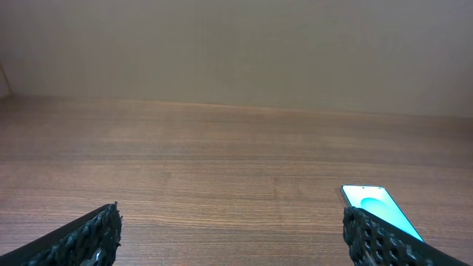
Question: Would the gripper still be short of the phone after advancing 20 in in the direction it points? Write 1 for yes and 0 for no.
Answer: 0

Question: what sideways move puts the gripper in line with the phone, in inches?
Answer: 7.7 in to the right

